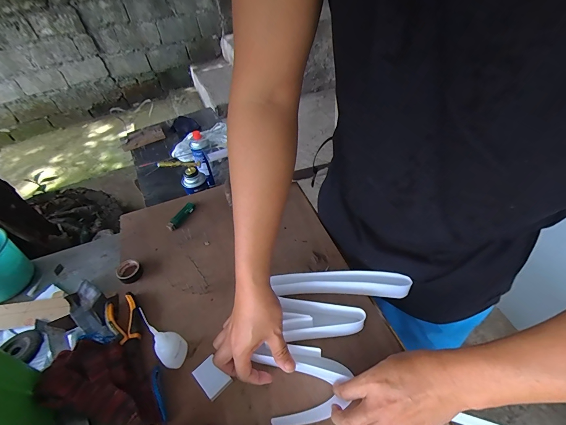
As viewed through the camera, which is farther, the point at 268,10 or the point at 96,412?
the point at 96,412

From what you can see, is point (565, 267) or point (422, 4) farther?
point (565, 267)

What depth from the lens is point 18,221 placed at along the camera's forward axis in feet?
4.289

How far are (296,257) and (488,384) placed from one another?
0.351 metres

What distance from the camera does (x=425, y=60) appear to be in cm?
21.7

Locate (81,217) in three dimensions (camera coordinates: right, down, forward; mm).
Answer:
(-1086, 28, 1599)

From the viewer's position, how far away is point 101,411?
16.22 inches

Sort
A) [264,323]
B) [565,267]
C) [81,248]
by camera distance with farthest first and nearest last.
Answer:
1. [565,267]
2. [81,248]
3. [264,323]

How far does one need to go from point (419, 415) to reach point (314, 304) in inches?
7.58

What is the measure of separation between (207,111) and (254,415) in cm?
131.6

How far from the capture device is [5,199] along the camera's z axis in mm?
1291

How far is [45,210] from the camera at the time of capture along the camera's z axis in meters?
1.657

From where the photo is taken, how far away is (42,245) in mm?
1347

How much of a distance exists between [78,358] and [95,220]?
53.61 inches

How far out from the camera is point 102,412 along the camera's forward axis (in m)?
0.413

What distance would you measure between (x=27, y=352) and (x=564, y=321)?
73.8 centimetres

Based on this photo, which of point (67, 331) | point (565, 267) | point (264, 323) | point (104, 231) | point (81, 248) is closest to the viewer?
point (264, 323)

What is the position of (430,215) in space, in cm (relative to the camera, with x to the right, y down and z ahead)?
(16.2, 0.4, 32.5)

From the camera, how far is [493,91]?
0.641 ft

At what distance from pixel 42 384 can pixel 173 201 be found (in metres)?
0.415

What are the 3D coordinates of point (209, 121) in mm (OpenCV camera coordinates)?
(-335, -415, 1352)

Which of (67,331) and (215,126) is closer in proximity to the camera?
(67,331)

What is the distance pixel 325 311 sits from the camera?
18.41 inches
